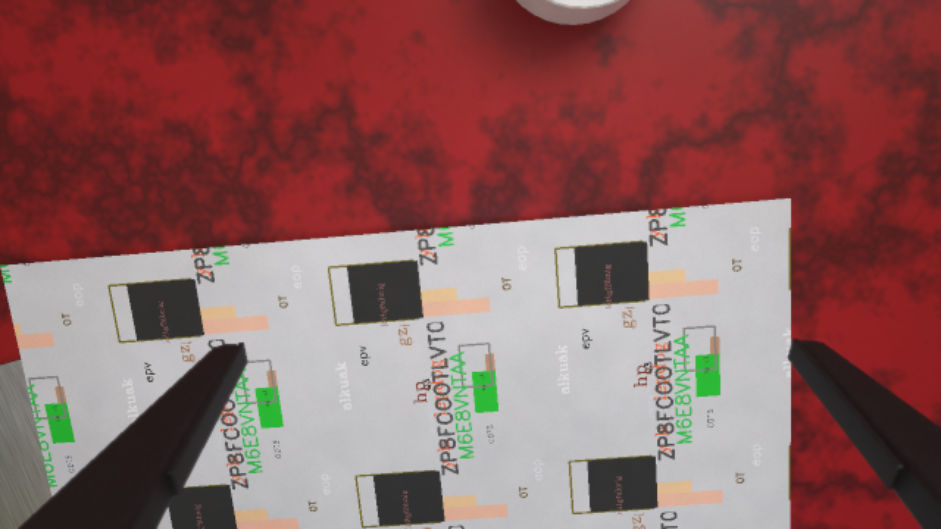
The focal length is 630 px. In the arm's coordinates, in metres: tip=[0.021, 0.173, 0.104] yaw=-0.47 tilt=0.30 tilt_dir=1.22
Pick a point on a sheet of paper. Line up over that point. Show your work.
Sheet of paper: pixel (444, 372)
Where the gripper would land: (504, 256)
Error right in the image: about -0.023 m
Error up in the image: about -0.046 m
Image right, in the arm's axes = (cos(yaw), sin(yaw)) = (cos(-0.47), sin(-0.47)) = (0.892, -0.453)
Image up, in the arm's axes = (-sin(yaw), cos(yaw)) = (0.453, 0.892)
Move = error right * image right + error up * image up = -0.023 * (0.892, -0.453) + (-0.046) * (0.453, 0.892) = (-0.041, -0.031) m
Goal = tip + move = (0.021, 0.173) + (-0.041, -0.031) = (-0.020, 0.142) m
Distance to move = sqrt((-0.041)^2 + (-0.031)^2) = 0.051 m
Lined up before the move (within 0.02 m)? 0.051 >= 0.02, so no
